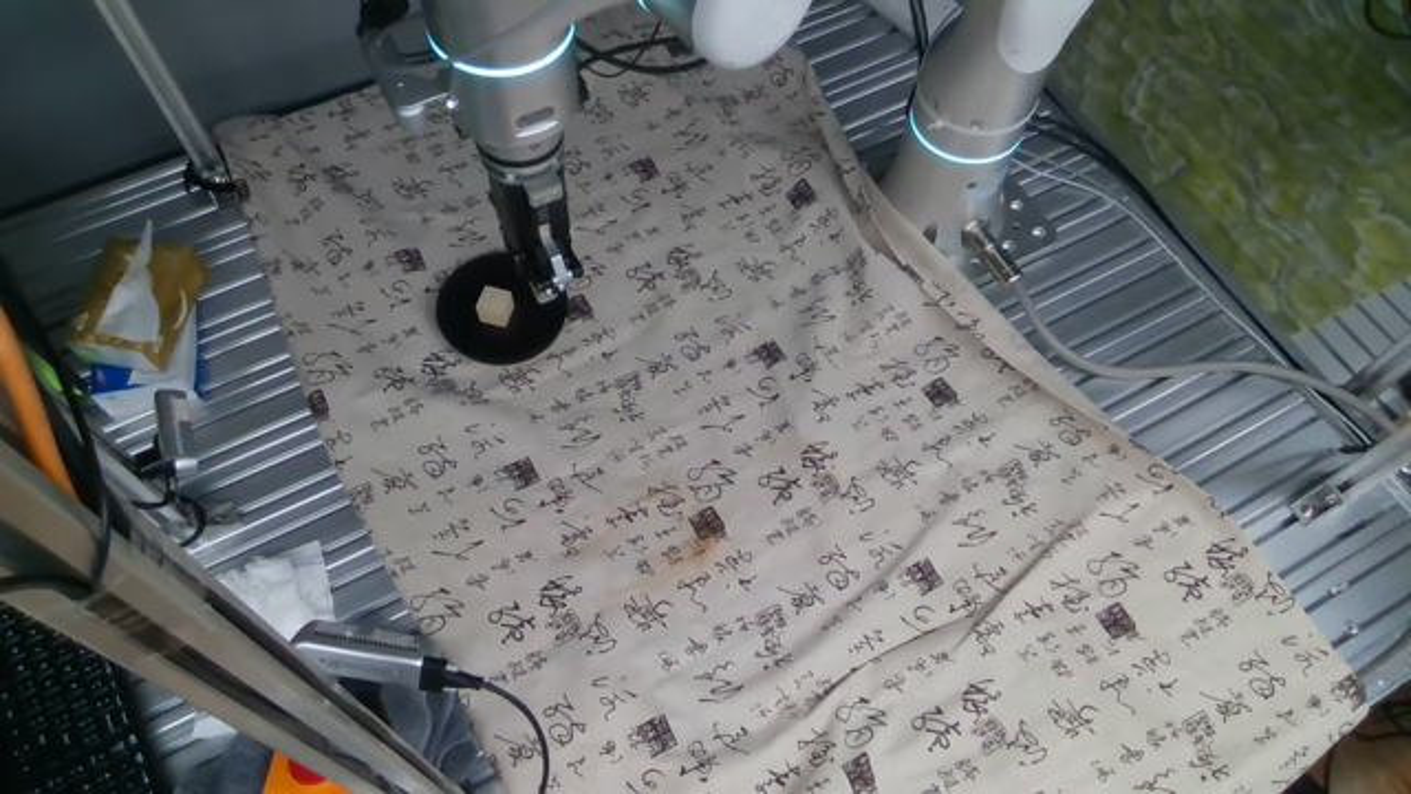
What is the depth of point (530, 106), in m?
0.717
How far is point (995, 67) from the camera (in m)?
0.964
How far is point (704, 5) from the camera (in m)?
0.622
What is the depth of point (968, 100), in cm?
100.9
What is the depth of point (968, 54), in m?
0.971
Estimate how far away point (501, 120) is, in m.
0.722
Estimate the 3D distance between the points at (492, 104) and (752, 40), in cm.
19.0
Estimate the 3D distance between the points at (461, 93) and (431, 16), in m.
0.060
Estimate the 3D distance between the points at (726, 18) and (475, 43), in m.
0.167
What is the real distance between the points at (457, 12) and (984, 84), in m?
0.552
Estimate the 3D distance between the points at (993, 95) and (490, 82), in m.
0.528
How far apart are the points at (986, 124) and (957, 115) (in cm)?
3.0
